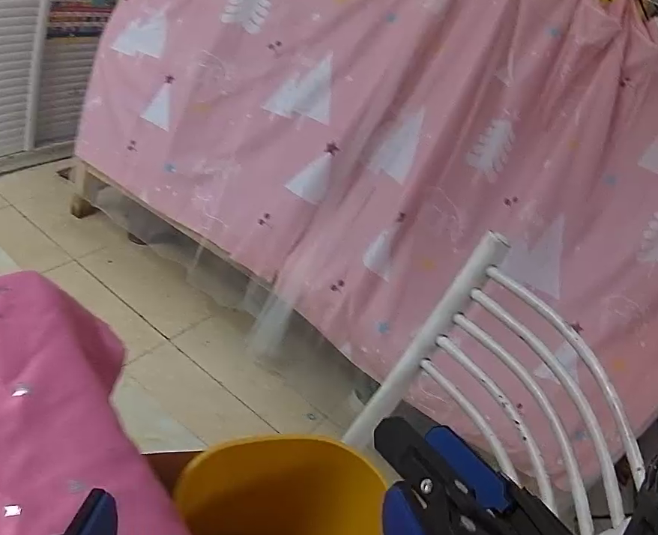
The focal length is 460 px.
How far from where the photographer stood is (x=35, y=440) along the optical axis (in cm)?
19.6

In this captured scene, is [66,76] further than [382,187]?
Yes

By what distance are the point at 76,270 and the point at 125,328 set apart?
32.9 cm

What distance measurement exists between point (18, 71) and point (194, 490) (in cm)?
202.9

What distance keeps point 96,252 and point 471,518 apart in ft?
5.406

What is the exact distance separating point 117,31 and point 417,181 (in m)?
1.130

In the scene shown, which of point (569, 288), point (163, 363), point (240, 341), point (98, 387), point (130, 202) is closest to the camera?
point (98, 387)

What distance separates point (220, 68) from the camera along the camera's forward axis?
127.4 cm

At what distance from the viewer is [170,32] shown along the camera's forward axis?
4.244 feet

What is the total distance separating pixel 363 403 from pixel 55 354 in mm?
1189

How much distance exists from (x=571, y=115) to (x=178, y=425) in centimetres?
127.8

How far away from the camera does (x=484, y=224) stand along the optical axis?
1149 millimetres

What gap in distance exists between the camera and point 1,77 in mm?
1503

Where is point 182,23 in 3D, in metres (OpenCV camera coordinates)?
(-0.412, -0.807, 1.277)

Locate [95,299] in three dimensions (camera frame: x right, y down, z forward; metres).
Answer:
(-0.736, 0.078, 1.331)

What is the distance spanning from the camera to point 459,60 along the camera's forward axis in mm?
1041

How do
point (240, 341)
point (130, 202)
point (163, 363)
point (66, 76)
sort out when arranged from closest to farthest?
point (163, 363) < point (240, 341) < point (130, 202) < point (66, 76)

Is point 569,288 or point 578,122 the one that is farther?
point 569,288

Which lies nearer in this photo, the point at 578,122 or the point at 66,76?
the point at 578,122

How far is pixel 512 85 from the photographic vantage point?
102.7 centimetres

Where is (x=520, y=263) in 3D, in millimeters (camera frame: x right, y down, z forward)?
(489, -32, 1110)

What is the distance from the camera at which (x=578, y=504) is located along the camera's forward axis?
0.349 m

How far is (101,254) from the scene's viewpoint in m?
1.527
